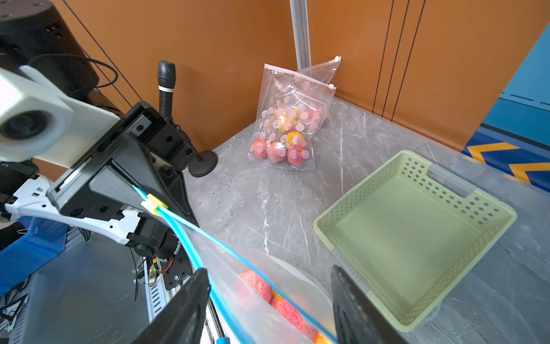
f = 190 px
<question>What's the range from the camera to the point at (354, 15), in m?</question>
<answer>Depth: 0.578 m.</answer>
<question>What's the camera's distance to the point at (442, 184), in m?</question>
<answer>About 0.420 m from the camera.</answer>
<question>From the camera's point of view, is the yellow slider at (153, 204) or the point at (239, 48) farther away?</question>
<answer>The point at (239, 48) is farther.</answer>
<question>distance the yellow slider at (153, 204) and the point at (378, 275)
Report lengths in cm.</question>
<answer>Roughly 44.2 cm.</answer>
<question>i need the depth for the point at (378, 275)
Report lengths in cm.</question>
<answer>Its depth is about 39.6 cm.</answer>
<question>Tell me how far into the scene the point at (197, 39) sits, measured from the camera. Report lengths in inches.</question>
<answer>It's about 23.5 in away.</answer>
